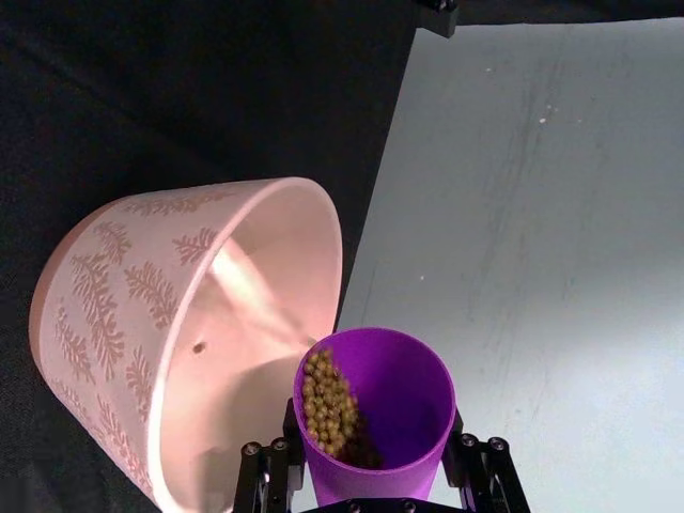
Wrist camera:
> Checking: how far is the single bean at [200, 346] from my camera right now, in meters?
roughly 0.228m
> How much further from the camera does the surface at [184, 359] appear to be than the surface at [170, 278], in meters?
roughly 0.100m
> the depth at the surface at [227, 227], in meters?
roughly 0.124m
